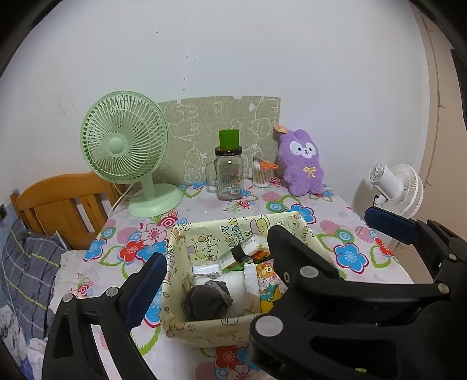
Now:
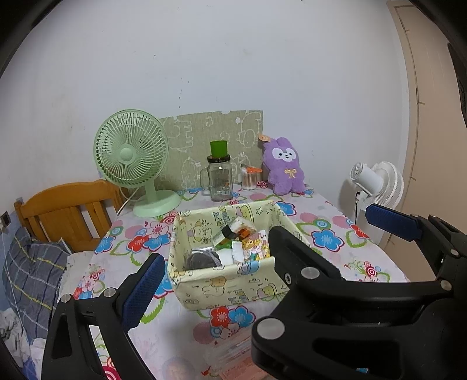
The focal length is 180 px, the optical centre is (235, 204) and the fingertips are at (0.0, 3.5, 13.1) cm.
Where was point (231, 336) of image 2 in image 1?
[239, 378]
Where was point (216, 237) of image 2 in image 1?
[224, 258]
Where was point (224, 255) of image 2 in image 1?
[233, 279]
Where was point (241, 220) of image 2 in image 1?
[258, 241]
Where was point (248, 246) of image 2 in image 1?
[265, 274]
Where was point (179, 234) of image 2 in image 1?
[177, 256]
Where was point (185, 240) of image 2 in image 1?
[185, 260]
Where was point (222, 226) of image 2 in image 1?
[232, 244]
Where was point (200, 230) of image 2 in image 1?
[204, 246]
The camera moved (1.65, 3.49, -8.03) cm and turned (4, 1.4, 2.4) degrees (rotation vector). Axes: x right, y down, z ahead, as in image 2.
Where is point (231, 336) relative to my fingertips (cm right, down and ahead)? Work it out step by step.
Same point in image 1: (239, 378)
Lens distortion: too large to triangulate
Estimated depth ~ 20.5 cm
Right of the camera ~ -0.6 cm
Down from the camera ~ 18.7 cm
From the fingertips = (right, down, depth) - fingertips = (-0.6, 18.7, 20.5) - (0.0, 3.5, 13.1) = (-0.6, 15.2, 7.4) cm
Between the fingers? no
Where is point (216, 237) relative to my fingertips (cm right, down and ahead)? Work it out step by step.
Same point in image 1: (224, 258)
Lens distortion: small
Corrected for the turn = (224, 258) rotated by (-4, -1.4, -2.4) degrees = (222, 273)
Disparity in y = 273 - 237 = 36 px
Pixels from centre = 273 - 204 = 69 px
Depth = (focal length * move down - pixels from centre * move ahead) / disparity = (180 * 3.49 - 69 * (-8.03)) / 36 = (628.2 - (-554.07)) / 36 = 1182.27 / 36 = 32.8 cm
Right of the camera = (x - centre x) * depth / focal length = (216 - 235) * 32.8 / 180 = -3.5 cm
Down from the camera = (y - centre y) * depth / focal length = (237 - 204) * 32.8 / 180 = 6.0 cm
From the fingertips = (right, down, depth) - fingertips = (-3.5, 6.0, 32.8) - (0.0, 3.5, 13.1) = (-3.5, 2.5, 19.7) cm
Between the fingers? no
